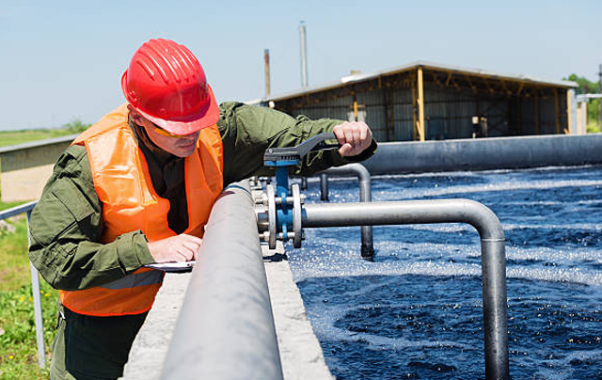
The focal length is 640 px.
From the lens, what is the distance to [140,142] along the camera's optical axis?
2062mm

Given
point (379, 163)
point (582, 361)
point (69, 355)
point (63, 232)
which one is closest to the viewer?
point (63, 232)

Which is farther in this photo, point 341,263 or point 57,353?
point 341,263

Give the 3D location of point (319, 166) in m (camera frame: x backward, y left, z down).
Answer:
(-2.51, -0.07, -0.09)

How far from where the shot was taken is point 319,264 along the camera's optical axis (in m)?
6.46

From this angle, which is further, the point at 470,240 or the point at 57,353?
the point at 470,240

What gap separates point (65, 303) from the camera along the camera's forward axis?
2221mm

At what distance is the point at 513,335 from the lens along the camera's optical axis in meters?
3.99

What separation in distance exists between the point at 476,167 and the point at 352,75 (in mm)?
10351

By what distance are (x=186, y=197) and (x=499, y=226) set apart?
129 cm

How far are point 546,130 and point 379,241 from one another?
2122 centimetres

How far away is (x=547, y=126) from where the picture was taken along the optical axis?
26344 mm

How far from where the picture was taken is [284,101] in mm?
26328

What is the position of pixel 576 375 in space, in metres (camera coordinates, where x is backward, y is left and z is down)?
(-3.42, -1.47, 0.99)

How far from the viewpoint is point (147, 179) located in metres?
2.02

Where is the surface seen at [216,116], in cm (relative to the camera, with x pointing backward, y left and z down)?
(-201, 26, -23)

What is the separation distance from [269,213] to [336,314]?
264 centimetres

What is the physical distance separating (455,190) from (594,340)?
30.0 feet

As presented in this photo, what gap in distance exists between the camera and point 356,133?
87.8 inches

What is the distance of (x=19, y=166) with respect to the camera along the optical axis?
1942cm

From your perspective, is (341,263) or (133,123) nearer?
(133,123)

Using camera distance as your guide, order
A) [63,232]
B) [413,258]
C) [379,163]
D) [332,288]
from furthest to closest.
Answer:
[379,163]
[413,258]
[332,288]
[63,232]

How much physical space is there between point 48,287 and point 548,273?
16.4 ft
